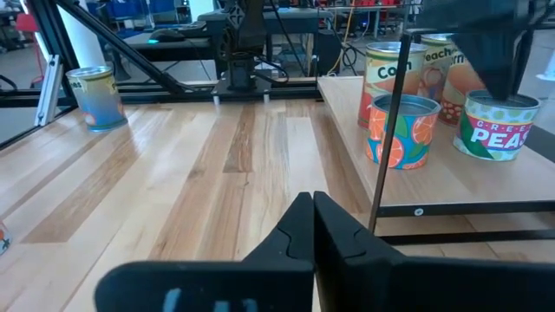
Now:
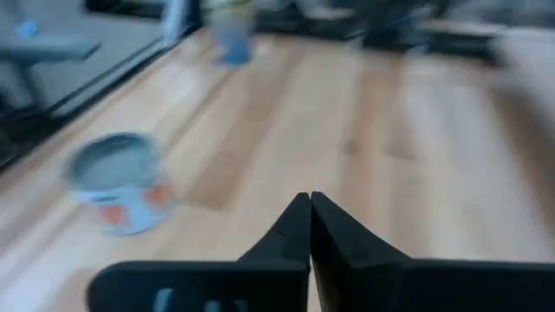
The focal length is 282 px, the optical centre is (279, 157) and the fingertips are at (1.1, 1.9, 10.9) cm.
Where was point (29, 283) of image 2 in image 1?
out of view
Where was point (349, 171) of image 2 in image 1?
[190, 190]
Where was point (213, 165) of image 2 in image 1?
[58, 210]
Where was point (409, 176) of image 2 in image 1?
[237, 184]
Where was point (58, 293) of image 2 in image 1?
out of view
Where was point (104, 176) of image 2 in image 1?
out of view
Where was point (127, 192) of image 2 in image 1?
out of view
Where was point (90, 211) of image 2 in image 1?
out of view
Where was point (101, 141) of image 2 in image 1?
out of view
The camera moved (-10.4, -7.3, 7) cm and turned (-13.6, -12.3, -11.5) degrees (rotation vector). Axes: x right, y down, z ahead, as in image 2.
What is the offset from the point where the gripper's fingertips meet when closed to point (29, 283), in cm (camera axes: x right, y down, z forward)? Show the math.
Same point in image 1: out of view, so can't triangulate
Depth by eye ≈ 20.6 cm
Right of the camera ≈ -18.5 cm
Down from the camera ≈ 9.3 cm
From the fingertips = (right, down, depth) − fingertips = (-18.5, 9.3, 20.6) − (1.1, 1.9, 10.9) = (-19.6, 7.4, 9.7) cm
Between the fingers? no
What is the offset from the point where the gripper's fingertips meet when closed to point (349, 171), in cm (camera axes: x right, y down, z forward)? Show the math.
Same point in image 1: (190, 190)
Lens distortion: small
Without the rotation = (190, 190) rotated by (13.6, 12.3, 11.5) degrees = (255, 111)
Parallax in x = 255 − 349 = -94 px
Pixels from centre = 255 − 279 = -24 px
Depth = (focal length × move right − pixels from centre × move ahead) / parallax = (282 × (-10.4) − (-24) × 7) / (-94) = (-2932.8 − (-168)) / (-94) = -2764.8 / (-94) = 29.4 cm
Right of the camera = (x − centre x) × depth / focal length = (349 − 279) × 29.4 / 282 = 7.3 cm
Down from the camera = (y − centre y) × depth / focal length = (171 − 157) × 29.4 / 282 = 1.5 cm
From the fingertips = (right, down, depth) − fingertips = (7.3, 1.5, 29.4) − (1.1, 1.9, 10.9) = (6.2, -0.4, 18.5) cm
Between the fingers? no
